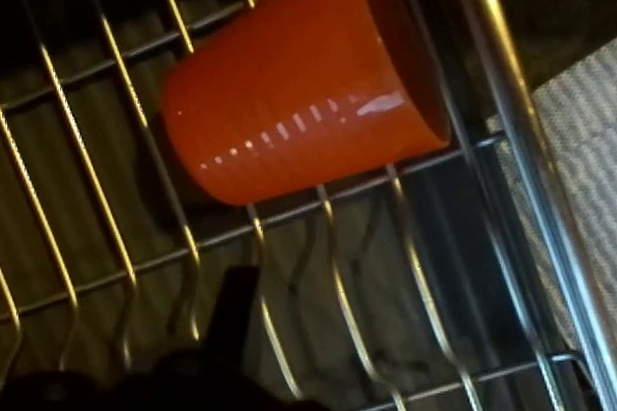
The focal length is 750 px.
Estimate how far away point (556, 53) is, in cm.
33.1
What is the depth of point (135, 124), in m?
0.32
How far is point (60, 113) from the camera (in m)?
0.33
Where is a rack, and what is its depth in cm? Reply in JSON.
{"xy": [547, 172], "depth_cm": 23.5}
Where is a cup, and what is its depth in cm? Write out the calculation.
Position in the image: (303, 86)
Edge pixels: (253, 7), (342, 179)
Size in pixels = sqrt((342 - 253)^2 + (179 - 7)^2) = 194 px
Physical size: about 6.4 cm
Depth = focal length * physical size / size in pixels = 750 * 6.4 / 194 = 24.7 cm
